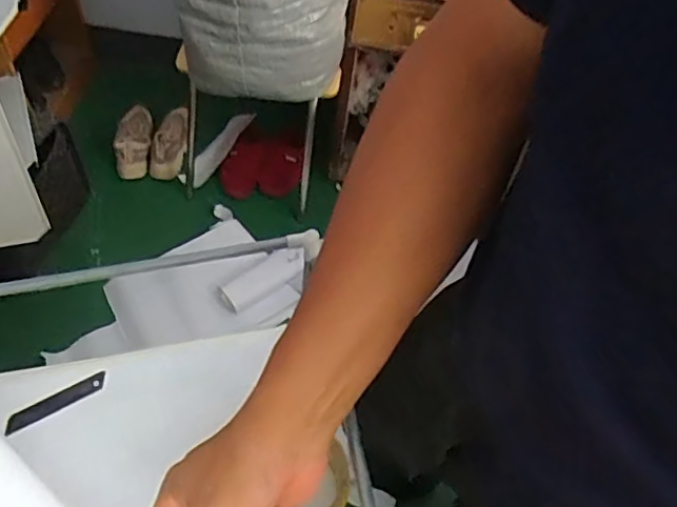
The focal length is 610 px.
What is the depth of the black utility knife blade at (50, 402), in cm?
59.7
